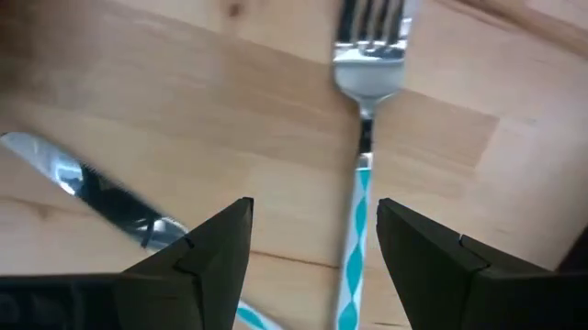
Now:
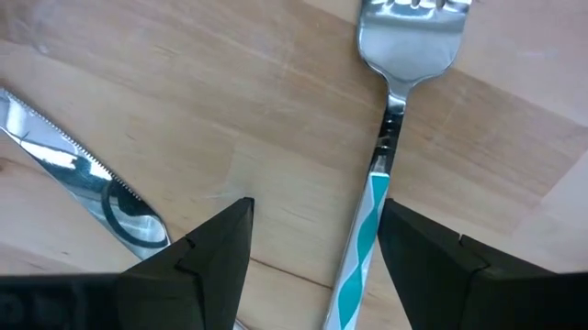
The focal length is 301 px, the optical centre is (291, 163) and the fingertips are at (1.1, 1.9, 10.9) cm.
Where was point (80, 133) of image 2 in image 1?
[103, 164]
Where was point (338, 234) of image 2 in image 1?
[335, 222]
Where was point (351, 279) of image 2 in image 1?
[353, 255]
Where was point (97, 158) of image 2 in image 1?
[119, 182]
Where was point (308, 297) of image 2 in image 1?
[315, 278]
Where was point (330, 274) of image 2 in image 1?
[334, 256]
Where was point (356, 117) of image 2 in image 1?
[337, 130]
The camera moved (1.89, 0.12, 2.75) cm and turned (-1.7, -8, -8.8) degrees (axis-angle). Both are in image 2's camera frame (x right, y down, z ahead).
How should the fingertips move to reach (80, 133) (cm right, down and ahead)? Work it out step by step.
Same point in image 1: (103, 164)
Lens distortion: small
Corrected for the turn = (103, 164) rotated by (1.7, 8, 8.8) degrees = (159, 132)
Shift in x = 159 - 80 = 79 px
Pixels from centre = 159 - 291 = -132 px
Depth = (focal length * move right - pixels from centre * move ahead) / shift = (301 * 1.89 - (-132) * 2.75) / 79 = (568.89 - (-363)) / 79 = 931.89 / 79 = 11.8 cm
Right of the camera = (x - centre x) * depth / focal length = (80 - 291) * 11.8 / 301 = -8.3 cm
Down from the camera = (y - centre y) * depth / focal length = (133 - 163) * 11.8 / 301 = -1.2 cm
Offset = (right, down, depth) - fingertips = (-8.3, -1.2, 11.8) - (1.1, 1.9, 10.9) = (-9.4, -3.1, 0.9) cm
Would closing now pinch that exact spot? no
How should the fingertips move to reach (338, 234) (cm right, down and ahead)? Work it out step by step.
Same point in image 1: (335, 222)
Lens distortion: small
Corrected for the turn = (335, 222) rotated by (1.7, 8, 8.8) degrees = (369, 224)
Shift in x = 369 - 338 = 31 px
Pixels from centre = 369 - 291 = 78 px
Depth = (focal length * move right - pixels from centre * move ahead) / shift = (301 * 1.89 - 78 * 2.75) / 31 = (568.89 - 214.5) / 31 = 354.39 / 31 = 11.4 cm
Right of the camera = (x - centre x) * depth / focal length = (338 - 291) * 11.4 / 301 = 1.8 cm
Down from the camera = (y - centre y) * depth / focal length = (234 - 163) * 11.4 / 301 = 2.7 cm
Offset = (right, down, depth) - fingertips = (1.8, 2.7, 11.4) - (1.1, 1.9, 10.9) = (0.7, 0.8, 0.5) cm
Would closing now pinch that exact spot? maybe
